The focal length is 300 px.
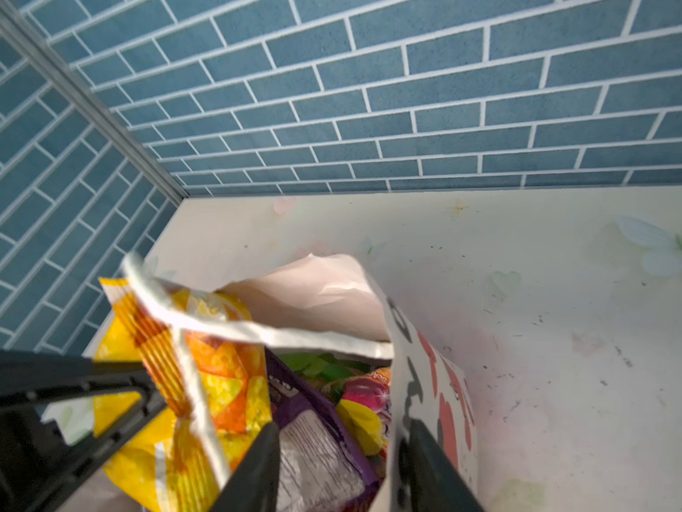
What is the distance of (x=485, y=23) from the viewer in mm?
337

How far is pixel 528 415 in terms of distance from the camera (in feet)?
1.007

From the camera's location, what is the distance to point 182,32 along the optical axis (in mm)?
445

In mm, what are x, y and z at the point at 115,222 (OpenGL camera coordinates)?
(-502, 68, -669)

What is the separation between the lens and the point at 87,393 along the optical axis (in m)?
0.113

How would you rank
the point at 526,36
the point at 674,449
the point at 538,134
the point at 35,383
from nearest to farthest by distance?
the point at 35,383 < the point at 674,449 < the point at 526,36 < the point at 538,134

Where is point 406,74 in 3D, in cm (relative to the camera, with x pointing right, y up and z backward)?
(8.5, 22.1, -40.0)

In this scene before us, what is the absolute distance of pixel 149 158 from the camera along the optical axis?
0.705m

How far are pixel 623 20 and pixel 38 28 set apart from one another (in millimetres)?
823

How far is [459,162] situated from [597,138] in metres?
0.166

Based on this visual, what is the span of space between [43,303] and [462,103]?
0.789 m

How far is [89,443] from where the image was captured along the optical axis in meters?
0.120

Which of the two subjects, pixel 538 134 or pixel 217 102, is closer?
pixel 538 134

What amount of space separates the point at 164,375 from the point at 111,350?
2.5 centimetres

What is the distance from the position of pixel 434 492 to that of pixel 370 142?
0.485 m

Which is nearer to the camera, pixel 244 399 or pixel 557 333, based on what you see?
pixel 244 399

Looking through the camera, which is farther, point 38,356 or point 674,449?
point 674,449

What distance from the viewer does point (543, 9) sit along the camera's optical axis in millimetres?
315

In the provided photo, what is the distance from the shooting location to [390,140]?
48.4cm

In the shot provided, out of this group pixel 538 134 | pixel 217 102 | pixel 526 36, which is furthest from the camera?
pixel 217 102

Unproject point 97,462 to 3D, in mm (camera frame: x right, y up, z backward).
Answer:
(-100, -79, -120)

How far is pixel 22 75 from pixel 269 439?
2.531ft

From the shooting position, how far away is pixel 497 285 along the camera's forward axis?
39.0 cm
